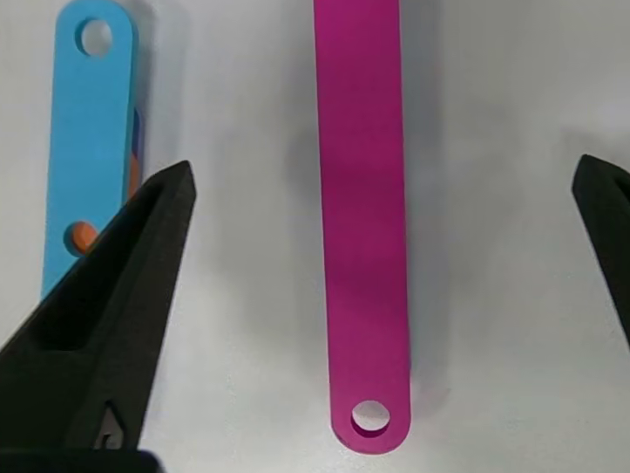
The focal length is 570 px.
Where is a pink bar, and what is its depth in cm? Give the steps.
Location: (362, 177)
Endpoints: (321, 180), (403, 177)
Span in the image = sqrt((403 - 321)^2 + (180 - 177)^2) = 82 px
Real span: about 1.9 cm
Depth = focal length * real span / span in the image = 570 * 1.9 / 82 = 13.2 cm
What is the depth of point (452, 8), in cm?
14.0
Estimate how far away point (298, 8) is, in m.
0.144
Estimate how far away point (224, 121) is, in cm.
14.8
